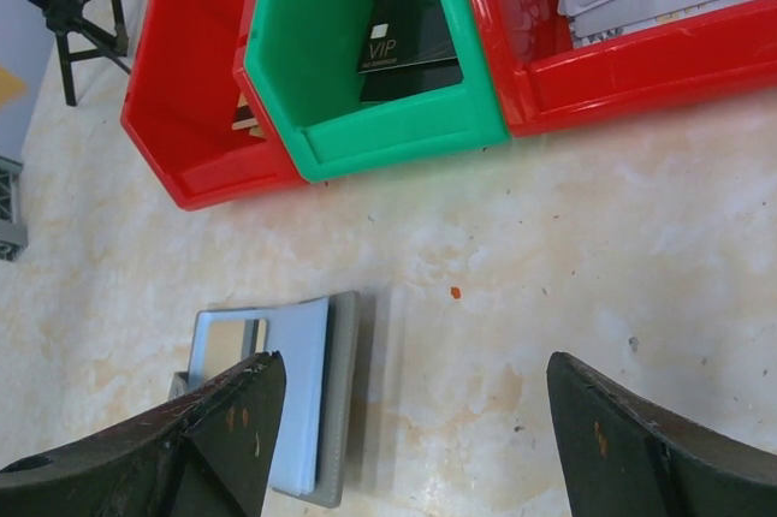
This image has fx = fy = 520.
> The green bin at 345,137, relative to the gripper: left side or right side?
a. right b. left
b
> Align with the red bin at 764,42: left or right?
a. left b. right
b
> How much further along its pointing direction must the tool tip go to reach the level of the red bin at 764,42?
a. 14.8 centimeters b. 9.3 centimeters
b
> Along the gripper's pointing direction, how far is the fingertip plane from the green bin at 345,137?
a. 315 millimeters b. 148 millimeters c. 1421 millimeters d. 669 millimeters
b
